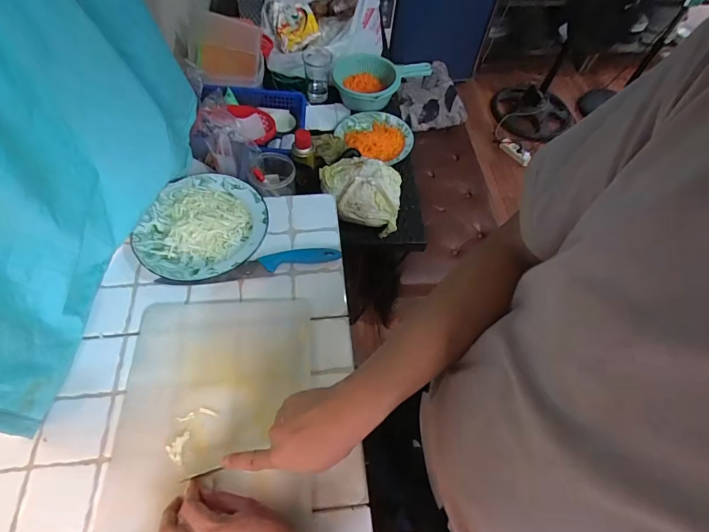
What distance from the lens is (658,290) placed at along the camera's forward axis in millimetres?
196

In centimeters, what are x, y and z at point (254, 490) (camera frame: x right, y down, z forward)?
(-12.0, 26.9, 45.7)

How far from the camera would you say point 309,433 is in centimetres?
40.1

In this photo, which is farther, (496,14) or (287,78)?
(496,14)

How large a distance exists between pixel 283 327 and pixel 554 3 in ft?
7.776

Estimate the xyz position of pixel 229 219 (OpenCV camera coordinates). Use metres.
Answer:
(-0.213, -0.080, 0.647)

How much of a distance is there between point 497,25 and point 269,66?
1692mm

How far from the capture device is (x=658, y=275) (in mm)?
197

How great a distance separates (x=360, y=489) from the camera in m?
0.471

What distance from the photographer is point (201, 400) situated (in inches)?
20.10

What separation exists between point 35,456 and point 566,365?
24.19 inches

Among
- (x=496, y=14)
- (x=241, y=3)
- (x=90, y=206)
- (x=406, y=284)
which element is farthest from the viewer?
(x=496, y=14)

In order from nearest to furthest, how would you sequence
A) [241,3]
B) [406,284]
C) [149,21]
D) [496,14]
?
[149,21]
[406,284]
[241,3]
[496,14]

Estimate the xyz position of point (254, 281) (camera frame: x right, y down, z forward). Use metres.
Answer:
(-0.161, 0.025, 0.612)

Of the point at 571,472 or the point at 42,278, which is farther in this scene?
the point at 42,278

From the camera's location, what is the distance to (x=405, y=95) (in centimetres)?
142.0

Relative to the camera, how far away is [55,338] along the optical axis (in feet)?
1.544

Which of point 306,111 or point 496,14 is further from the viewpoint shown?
point 496,14

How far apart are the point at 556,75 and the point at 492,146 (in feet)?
1.676

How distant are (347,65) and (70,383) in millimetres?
975

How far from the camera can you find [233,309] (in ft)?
1.913

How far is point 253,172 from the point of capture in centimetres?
78.5

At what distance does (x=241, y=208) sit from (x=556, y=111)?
2.115 meters
